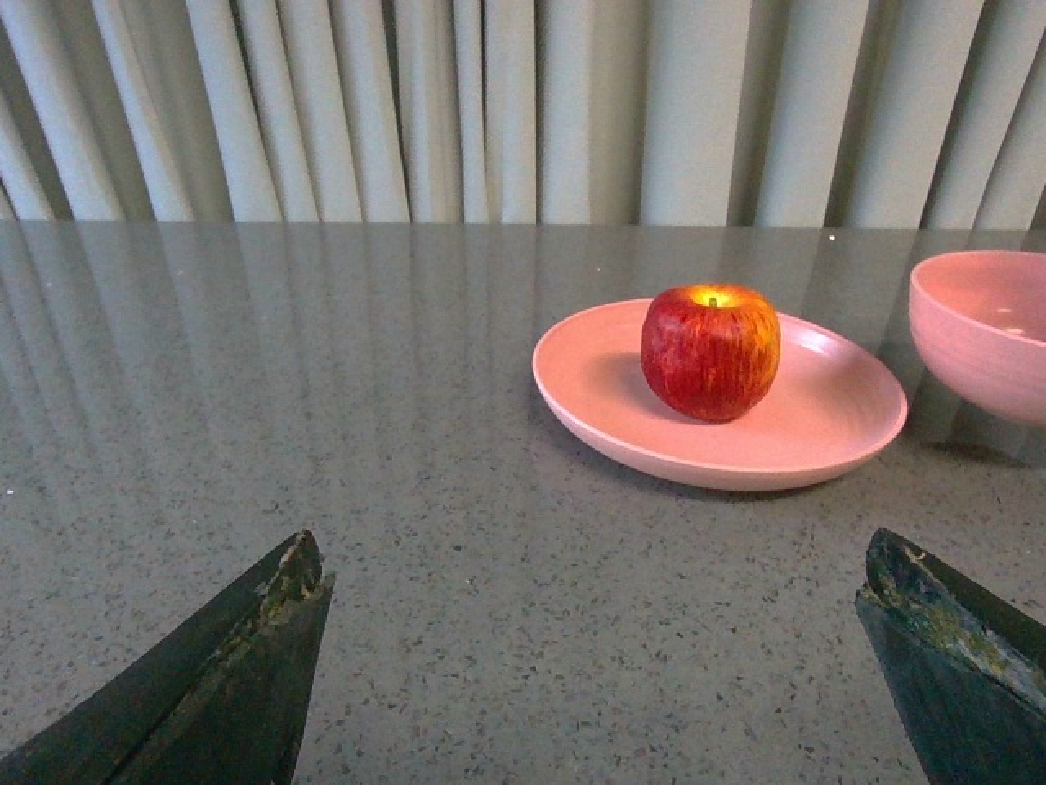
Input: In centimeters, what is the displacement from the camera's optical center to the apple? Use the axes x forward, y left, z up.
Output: [31.1, -8.9, 2.7]
